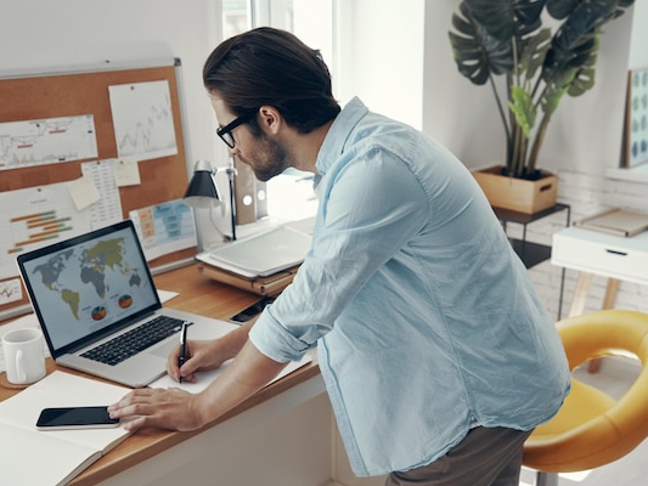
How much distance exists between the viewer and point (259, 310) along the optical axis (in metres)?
1.95

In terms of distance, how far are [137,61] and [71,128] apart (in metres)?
0.27

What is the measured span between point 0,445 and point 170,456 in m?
0.29

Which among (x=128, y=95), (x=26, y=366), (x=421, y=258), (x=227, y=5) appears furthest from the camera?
(x=227, y=5)

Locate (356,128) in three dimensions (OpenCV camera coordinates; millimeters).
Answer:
(54, -189, 1288)

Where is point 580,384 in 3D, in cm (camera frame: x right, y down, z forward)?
(61, 34, 185)

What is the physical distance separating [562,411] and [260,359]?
2.68 ft

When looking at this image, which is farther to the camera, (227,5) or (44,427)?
(227,5)

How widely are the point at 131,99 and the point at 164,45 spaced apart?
19cm

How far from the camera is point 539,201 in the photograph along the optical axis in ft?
10.3

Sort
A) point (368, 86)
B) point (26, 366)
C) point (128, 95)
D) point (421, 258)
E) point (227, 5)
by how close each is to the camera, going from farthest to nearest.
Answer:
point (368, 86) → point (227, 5) → point (128, 95) → point (26, 366) → point (421, 258)

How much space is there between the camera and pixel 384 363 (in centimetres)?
131

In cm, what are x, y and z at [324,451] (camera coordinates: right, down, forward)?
(0, 69, 259)

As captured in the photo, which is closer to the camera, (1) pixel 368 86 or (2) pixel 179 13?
(2) pixel 179 13

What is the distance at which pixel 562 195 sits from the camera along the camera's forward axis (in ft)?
11.4

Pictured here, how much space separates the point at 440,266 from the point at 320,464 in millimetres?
1519

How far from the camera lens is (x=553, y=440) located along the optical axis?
156 cm

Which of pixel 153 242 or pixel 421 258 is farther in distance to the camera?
pixel 153 242

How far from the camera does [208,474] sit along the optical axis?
2.27 meters

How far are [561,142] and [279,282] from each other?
6.22 ft

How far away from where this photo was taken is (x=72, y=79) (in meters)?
1.96

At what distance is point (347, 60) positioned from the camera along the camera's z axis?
307 centimetres

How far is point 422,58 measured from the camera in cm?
292
